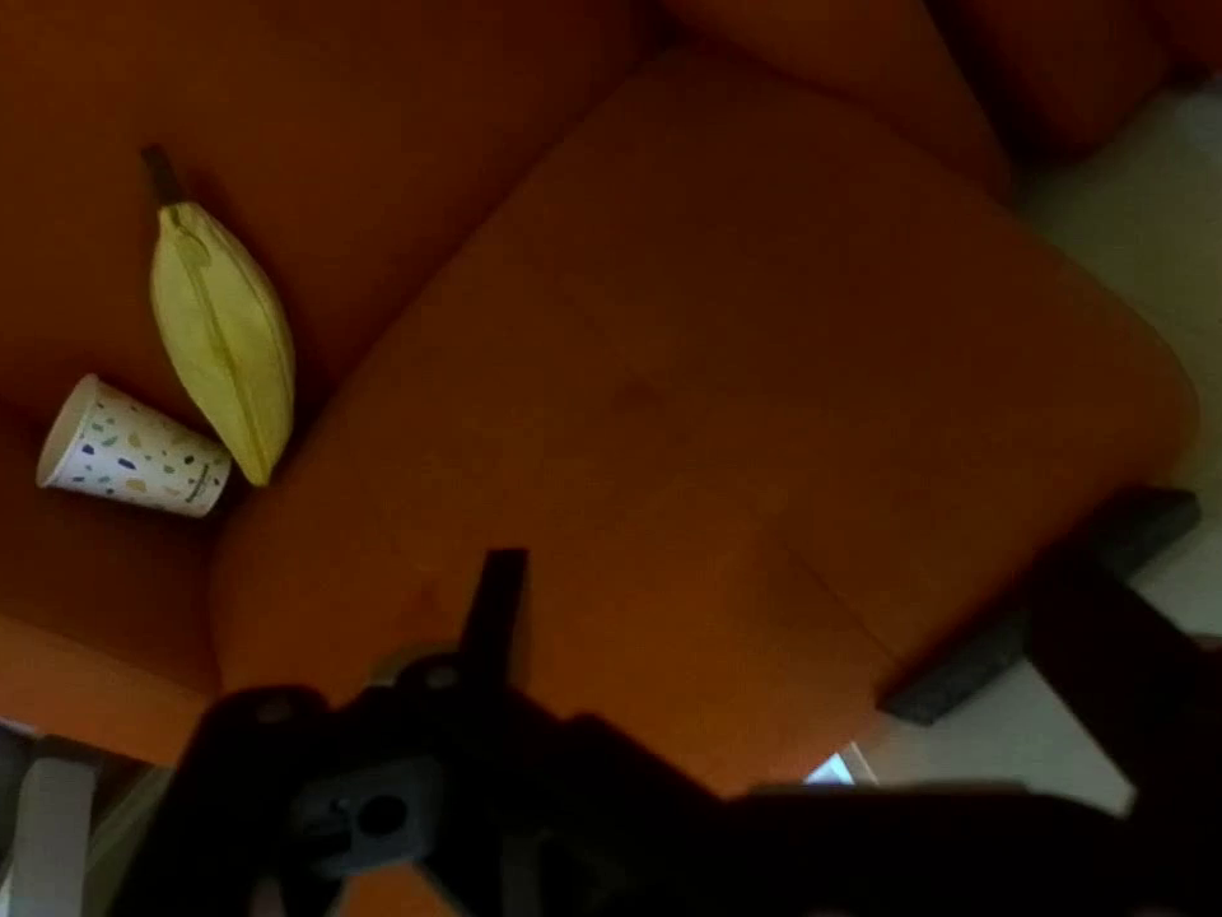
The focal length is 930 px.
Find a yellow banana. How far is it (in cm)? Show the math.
Pixel: (223, 326)
Edge pixels: (142, 150), (280, 454)
Apparent span = √((280 - 142)² + (454 - 150)²) = 334 px
Actual span ≈ 23.3 cm
Depth = focal length · actual span / apparent span = 930 · 23.3 / 334 = 64.9 cm
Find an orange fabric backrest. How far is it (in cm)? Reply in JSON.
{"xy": [353, 116], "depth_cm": 67.4}
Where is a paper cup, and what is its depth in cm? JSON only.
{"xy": [121, 454], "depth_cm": 69.0}
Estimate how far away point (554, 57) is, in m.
0.687
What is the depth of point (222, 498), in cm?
77.2
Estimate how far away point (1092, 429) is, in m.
0.442
